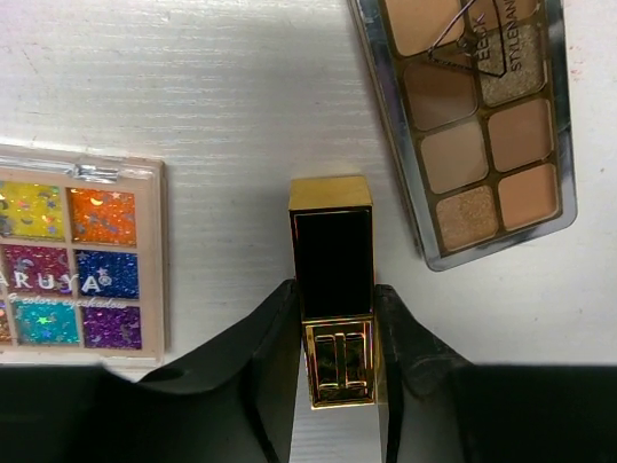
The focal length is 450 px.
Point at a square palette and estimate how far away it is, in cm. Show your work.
Position in the image: (464, 38)
Endpoints: (383, 119), (565, 68)
Apparent size = √((565 − 383)² + (119 − 68)²) = 189 px
Actual size ≈ 5.4 cm
Depth = focal length × actual size / apparent size = 450 × 5.4 / 189 = 12.9 cm
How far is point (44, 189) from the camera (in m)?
0.122
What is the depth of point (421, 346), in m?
0.090
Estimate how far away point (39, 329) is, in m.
0.141
